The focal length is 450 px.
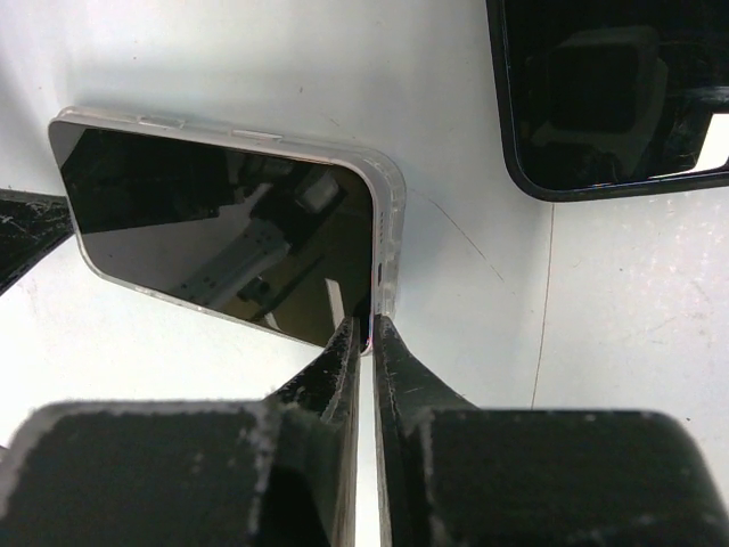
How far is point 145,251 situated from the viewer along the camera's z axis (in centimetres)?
19.1

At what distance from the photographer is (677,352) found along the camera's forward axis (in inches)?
5.08

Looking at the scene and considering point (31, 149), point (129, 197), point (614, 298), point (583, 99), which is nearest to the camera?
point (583, 99)

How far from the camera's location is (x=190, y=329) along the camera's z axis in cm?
21.2

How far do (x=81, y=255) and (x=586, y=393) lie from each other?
23.9cm

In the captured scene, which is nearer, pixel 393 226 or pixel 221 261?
pixel 393 226

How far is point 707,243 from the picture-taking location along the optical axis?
117 millimetres

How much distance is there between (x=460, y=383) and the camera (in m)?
0.162

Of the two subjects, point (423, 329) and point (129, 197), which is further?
point (129, 197)

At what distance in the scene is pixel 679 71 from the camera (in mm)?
99

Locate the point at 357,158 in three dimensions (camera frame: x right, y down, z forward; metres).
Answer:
(-0.002, -0.034, 0.139)

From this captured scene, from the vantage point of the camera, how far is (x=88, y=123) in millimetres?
175

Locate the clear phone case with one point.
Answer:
(390, 217)

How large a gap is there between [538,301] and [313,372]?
0.267 ft

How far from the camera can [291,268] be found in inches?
6.26

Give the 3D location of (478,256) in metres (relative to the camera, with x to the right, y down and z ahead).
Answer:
(0.037, -0.003, 0.143)

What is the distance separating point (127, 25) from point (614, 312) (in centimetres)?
20.0

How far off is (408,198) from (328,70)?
1.89 inches
